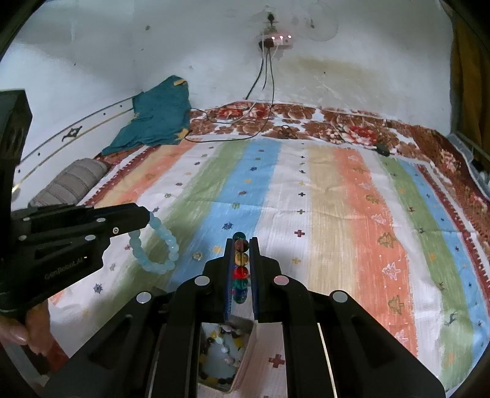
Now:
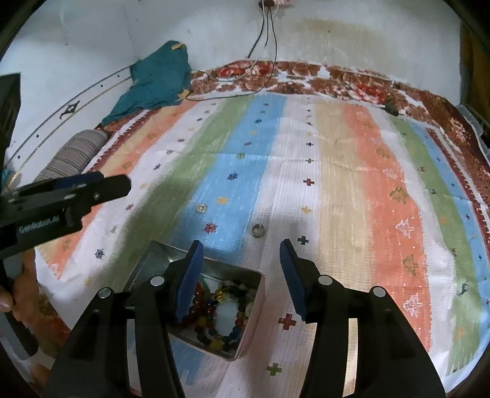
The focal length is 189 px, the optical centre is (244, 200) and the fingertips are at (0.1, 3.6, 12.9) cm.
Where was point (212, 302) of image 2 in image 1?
[208, 343]
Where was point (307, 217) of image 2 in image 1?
[296, 268]
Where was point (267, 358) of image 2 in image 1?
[258, 392]
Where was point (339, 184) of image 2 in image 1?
[329, 234]
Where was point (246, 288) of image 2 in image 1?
[242, 332]
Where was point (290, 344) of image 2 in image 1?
[279, 380]
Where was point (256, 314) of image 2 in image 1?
[248, 355]
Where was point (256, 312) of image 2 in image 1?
[248, 353]
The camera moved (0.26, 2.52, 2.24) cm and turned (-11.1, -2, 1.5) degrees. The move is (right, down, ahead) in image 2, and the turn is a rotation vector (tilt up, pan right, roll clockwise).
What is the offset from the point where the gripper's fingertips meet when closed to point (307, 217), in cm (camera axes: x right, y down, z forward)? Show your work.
In image 1: (296, 268)
Lens distortion: too large to triangulate
Estimated depth ~ 27.6 cm
Right of the camera ~ 9.6 cm
Down from the camera ~ 2.7 cm
Offset = (right, down, depth) - fingertips = (9.6, 2.7, 27.6) - (0.1, 3.6, 12.9) = (9.5, -0.9, 14.7) cm
Between the fingers? no
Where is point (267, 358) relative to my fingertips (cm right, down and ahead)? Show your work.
In image 1: (258, 392)
Lens distortion: too large to triangulate
Estimated depth ~ 15.1 cm
Right of the camera ~ 2.6 cm
Down from the camera ~ 17.3 cm
Offset = (right, down, depth) - fingertips = (2.6, 17.3, 15.1) - (0.1, 3.6, 12.9) = (2.5, 13.7, 2.2) cm
Between the fingers? no
